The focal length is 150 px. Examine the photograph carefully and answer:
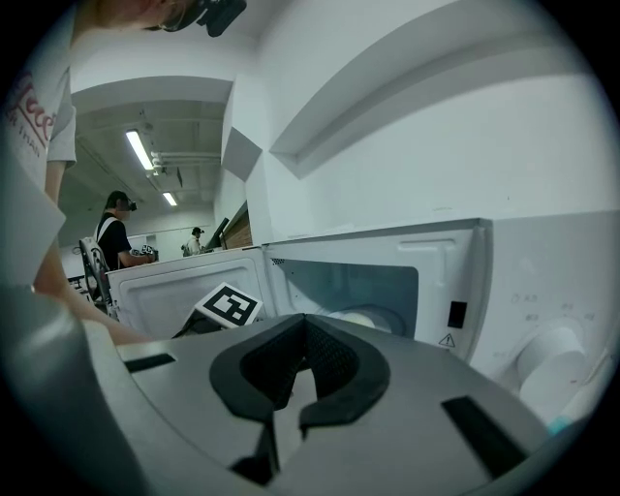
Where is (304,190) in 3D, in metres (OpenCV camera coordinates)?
(-0.018, -0.285, 0.755)

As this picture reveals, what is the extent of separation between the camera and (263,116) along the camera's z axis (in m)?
0.653

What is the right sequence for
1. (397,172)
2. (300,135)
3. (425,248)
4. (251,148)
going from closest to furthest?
(425,248) → (397,172) → (300,135) → (251,148)

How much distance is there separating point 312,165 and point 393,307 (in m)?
0.685

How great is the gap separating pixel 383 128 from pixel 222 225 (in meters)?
1.183

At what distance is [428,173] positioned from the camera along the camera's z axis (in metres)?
0.310

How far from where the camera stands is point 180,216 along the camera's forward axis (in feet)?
13.327

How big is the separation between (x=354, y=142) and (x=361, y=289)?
52.9 centimetres

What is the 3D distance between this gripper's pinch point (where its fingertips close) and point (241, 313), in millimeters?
89

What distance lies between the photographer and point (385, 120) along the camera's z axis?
35.9 cm

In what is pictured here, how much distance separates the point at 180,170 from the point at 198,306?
4493 mm

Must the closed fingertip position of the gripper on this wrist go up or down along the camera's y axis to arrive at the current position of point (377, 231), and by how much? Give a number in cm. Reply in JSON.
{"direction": "up", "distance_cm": 6.4}

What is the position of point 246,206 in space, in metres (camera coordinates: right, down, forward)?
(-0.687, -0.409, 1.531)

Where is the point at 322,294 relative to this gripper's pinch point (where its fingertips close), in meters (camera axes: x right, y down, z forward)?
(0.050, 0.104, 0.329)

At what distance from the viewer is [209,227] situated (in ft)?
14.795

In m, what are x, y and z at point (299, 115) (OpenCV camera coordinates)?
(-0.032, -0.496, 0.458)

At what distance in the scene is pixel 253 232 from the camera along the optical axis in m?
0.948

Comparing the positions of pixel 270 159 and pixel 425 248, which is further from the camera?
pixel 270 159

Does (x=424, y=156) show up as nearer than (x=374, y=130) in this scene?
Yes

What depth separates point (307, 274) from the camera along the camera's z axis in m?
0.407

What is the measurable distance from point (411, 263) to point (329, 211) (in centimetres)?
56.1

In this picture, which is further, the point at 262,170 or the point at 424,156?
the point at 262,170

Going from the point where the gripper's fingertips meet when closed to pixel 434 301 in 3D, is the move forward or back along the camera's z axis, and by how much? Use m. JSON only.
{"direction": "back", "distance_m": 0.018}

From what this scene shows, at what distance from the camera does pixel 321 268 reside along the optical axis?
441 millimetres

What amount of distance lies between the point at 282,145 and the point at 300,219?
391 millimetres

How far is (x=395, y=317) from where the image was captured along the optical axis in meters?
0.284

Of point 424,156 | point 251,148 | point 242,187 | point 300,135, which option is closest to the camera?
point 424,156
